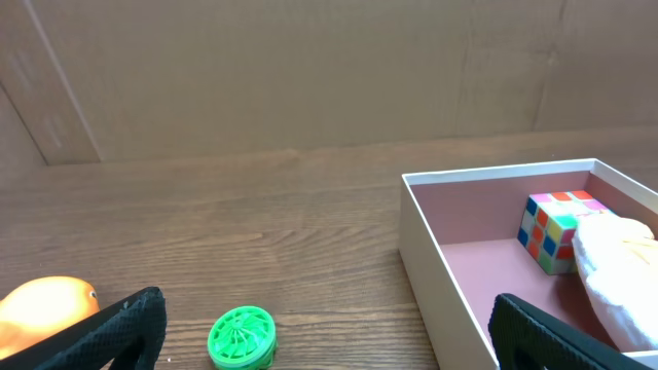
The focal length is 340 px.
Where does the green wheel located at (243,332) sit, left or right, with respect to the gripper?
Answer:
My answer: left.
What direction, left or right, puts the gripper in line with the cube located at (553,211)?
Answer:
It's right for the cube located at (553,211).
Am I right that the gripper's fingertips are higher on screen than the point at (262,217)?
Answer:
No.
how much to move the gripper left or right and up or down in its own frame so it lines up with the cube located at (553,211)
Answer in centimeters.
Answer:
It's 21 cm to the right and 8 cm down in the gripper's frame.
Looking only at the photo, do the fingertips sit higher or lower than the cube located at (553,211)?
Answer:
The fingertips are lower in the photo.
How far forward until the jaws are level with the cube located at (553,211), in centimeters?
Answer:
It's 20 cm.
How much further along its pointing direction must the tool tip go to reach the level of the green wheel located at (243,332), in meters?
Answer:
I'd say 0.11 m.
